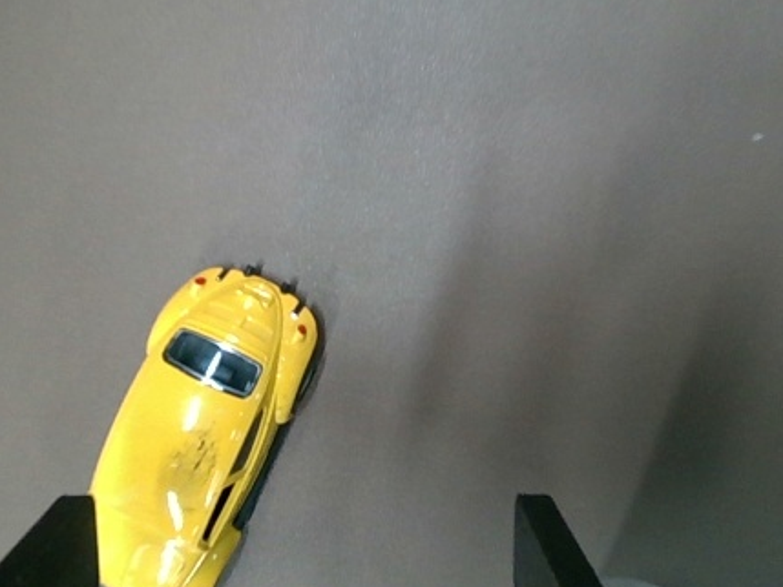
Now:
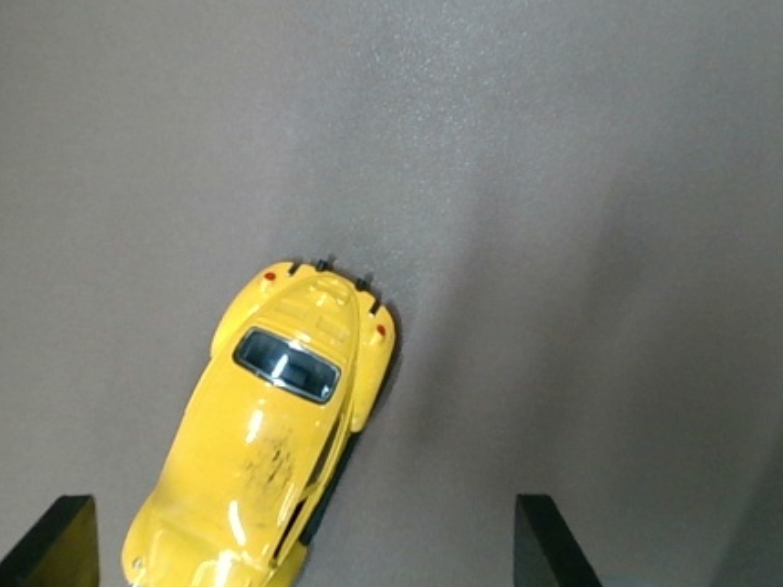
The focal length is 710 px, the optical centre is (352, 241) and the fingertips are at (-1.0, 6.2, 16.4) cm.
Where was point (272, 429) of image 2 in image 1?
[200, 421]
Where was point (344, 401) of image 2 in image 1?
[265, 395]
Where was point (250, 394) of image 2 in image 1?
[180, 390]
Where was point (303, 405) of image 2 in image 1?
[227, 399]
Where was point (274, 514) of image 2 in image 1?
[201, 499]
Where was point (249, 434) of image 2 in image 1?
[182, 427]
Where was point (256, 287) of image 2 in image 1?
[187, 291]
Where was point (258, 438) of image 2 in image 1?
[188, 430]
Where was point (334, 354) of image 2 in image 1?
[257, 352]
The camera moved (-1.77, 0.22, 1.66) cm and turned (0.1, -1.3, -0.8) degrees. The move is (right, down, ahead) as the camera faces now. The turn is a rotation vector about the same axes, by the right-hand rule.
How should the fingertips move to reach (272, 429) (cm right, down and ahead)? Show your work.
Same point in image 1: (200, 421)
Lens distortion: small
With the camera's turn undone = (200, 421) rotated by (-0.1, 1.3, 0.8) degrees = (214, 419)
Shift in x = 214 - 272 = -58 px
Pixels from centre = 214 - 352 = -138 px
Depth = (focal length * move right - pixels from centre * move ahead) / shift = (710 * (-1.77) - (-138) * 1.66) / (-58) = (-1256.7 - (-229.08)) / (-58) = -1027.62 / (-58) = 17.7 cm
Right of the camera = (x - centre x) * depth / focal length = (272 - 352) * 17.7 / 710 = -2.0 cm
Down from the camera = (y - centre y) * depth / focal length = (429 - 241) * 17.7 / 710 = 4.7 cm
Offset = (right, down, depth) - fingertips = (-2.0, 4.7, 17.7) - (-1.0, 6.2, 16.4) = (-1.0, -1.5, 1.3) cm
Between the fingers? maybe
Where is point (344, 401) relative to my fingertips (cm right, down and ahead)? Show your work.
Same point in image 1: (265, 395)
Lens distortion: small
With the camera's turn undone = (265, 395) rotated by (-0.1, 1.3, 0.8) degrees = (279, 395)
Shift in x = 279 - 344 = -65 px
Pixels from centre = 279 - 352 = -73 px
Depth = (focal length * move right - pixels from centre * move ahead) / shift = (710 * (-1.77) - (-73) * 1.66) / (-65) = (-1256.7 - (-121.18)) / (-65) = -1135.52 / (-65) = 17.5 cm
Right of the camera = (x - centre x) * depth / focal length = (344 - 352) * 17.5 / 710 = -0.2 cm
Down from the camera = (y - centre y) * depth / focal length = (401 - 241) * 17.5 / 710 = 3.9 cm
Offset = (right, down, depth) - fingertips = (-0.2, 3.9, 17.5) - (-1.0, 6.2, 16.4) = (0.8, -2.3, 1.1) cm
Between the fingers? no
